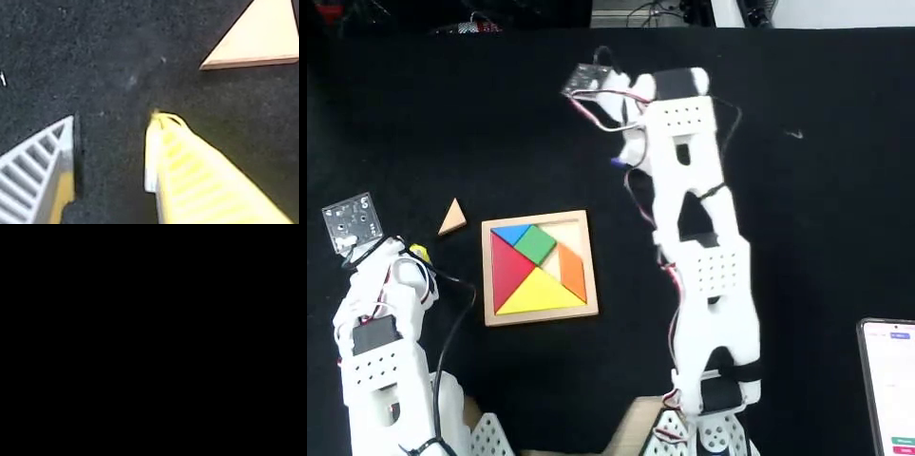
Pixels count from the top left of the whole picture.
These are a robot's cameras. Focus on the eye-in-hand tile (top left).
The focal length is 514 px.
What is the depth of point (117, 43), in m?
0.179
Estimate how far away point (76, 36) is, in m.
0.179
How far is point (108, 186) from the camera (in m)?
0.165
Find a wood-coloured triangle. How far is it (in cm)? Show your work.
Position in the image: (260, 27)
Opposite edges: (239, 16), (296, 61)
Size in the image = √((296 − 239)² + (61 − 16)²) = 73 px
Real size ≈ 2.4 cm
Depth = focal length × real size ÷ size in the image = 514 × 2.4 ÷ 73 = 16.9 cm
